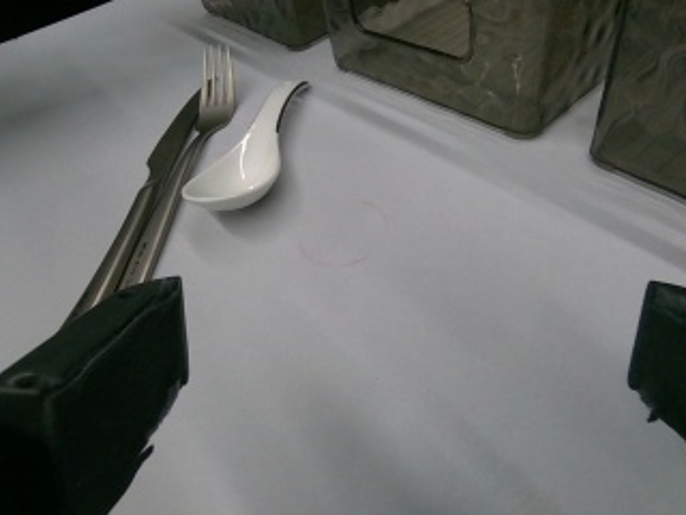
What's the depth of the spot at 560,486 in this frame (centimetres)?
12.2cm.
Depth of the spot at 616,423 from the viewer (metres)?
0.129m.
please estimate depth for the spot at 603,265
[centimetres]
16.4cm.
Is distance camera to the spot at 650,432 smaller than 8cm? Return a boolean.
False
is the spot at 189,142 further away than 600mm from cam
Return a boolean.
False
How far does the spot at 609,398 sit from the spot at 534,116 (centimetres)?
13.2cm.
